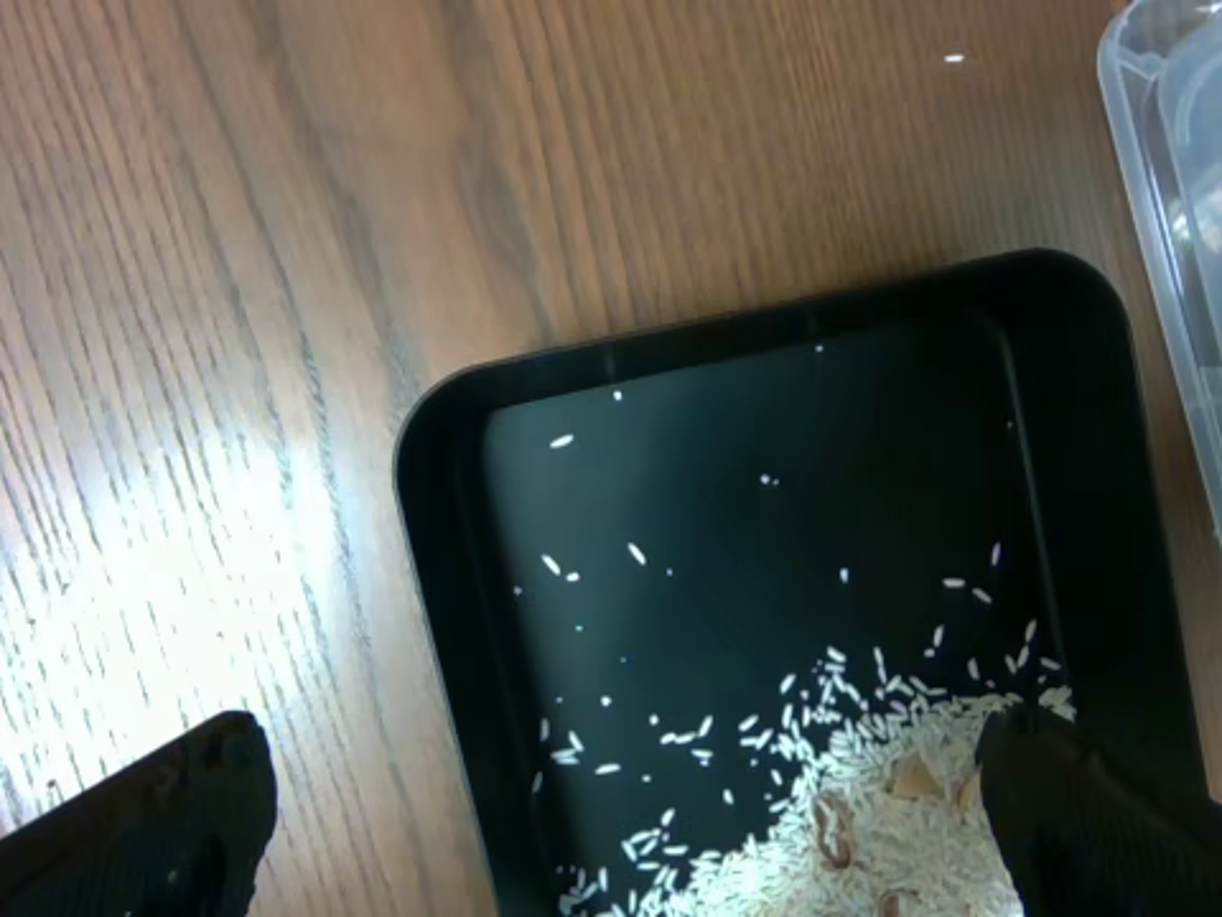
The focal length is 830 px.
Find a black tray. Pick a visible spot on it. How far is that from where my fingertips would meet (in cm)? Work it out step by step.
Where the fingertips would meet: pixel (615, 752), depth ≈ 9.5 cm
Black tray: pixel (930, 398), depth ≈ 24.2 cm
Forward = object depth - fingertip depth = 24.2 - 9.5 = 14.7 cm
Right of the fingertips ≈ 9.1 cm
Down from the fingertips ≈ -5.2 cm
Total distance = sqrt(forward^2 + right^2 + down^2) = sqrt(14.7^2 + 9.1^2 + (-5.2)^2) = 18.1 cm
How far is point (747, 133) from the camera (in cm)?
23.7
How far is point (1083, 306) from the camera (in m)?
0.214
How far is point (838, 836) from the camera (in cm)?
24.4
